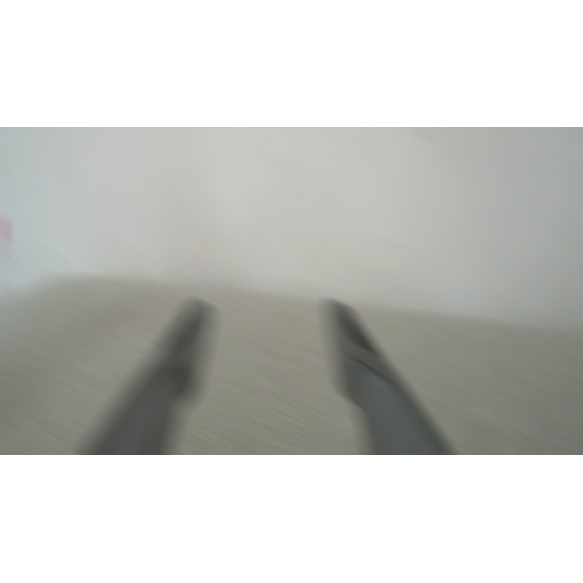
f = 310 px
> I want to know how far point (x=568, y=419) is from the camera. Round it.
24 centimeters
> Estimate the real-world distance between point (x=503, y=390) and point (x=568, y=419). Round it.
4 centimeters
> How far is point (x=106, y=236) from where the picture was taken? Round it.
68 centimeters
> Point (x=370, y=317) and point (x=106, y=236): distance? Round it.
63 centimeters
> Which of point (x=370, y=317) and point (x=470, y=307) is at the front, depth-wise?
Point (x=370, y=317)
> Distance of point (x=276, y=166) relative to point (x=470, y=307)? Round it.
37 centimeters
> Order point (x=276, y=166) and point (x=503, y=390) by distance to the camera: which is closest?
Point (x=503, y=390)
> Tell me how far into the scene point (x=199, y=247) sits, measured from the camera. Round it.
61 centimeters
